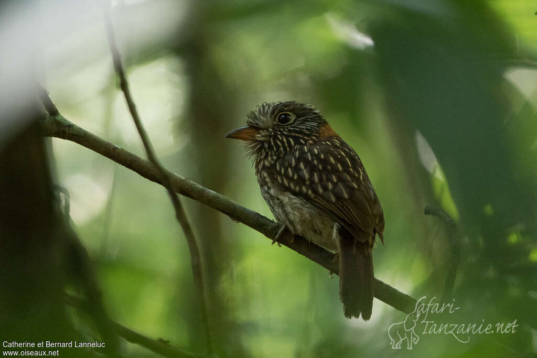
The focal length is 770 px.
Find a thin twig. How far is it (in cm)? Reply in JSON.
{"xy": [216, 203], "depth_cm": 42.6}
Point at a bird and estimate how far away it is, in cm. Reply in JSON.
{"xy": [317, 191], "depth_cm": 49.5}
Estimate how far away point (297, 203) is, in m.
0.500
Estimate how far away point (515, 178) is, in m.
0.316
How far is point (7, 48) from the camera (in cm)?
31.3
